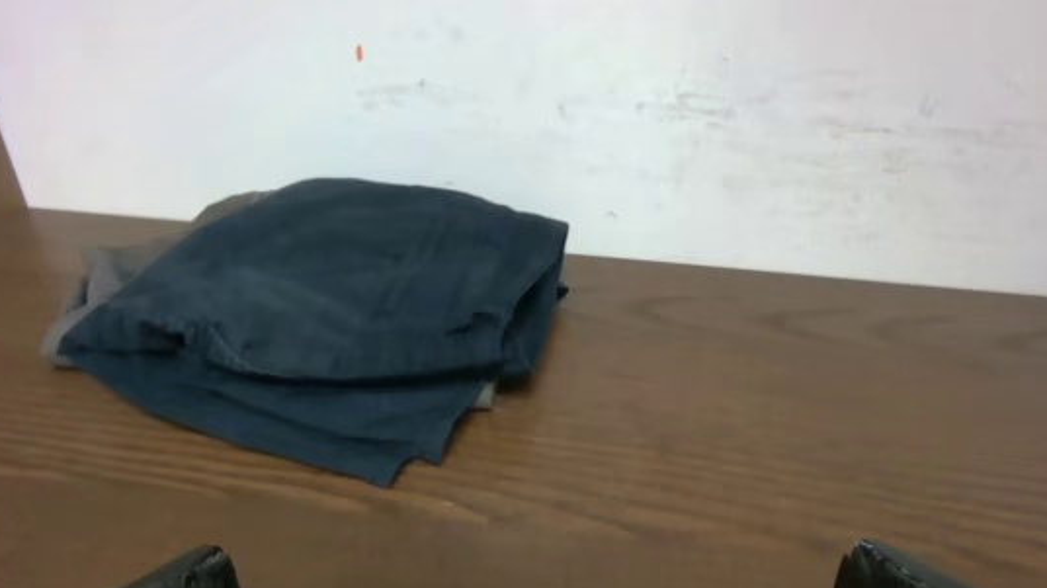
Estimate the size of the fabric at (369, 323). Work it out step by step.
Real size ~ 25.1 cm
Endpoints: (154, 262), (531, 370)
Apparent size = sqrt((531 - 154)**2 + (370 - 262)**2) = 392 px
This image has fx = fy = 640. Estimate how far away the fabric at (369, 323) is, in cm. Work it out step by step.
Distance from the camera = focal length * real size / apparent size = 640 * 25.1 / 392 = 41.0 cm
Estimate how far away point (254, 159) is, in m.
0.60
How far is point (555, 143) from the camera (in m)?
0.57
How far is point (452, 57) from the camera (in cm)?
53.8
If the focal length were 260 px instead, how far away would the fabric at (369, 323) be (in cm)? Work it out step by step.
Distance from the camera = focal length * real size / apparent size = 260 * 25.1 / 392 = 16.6 cm
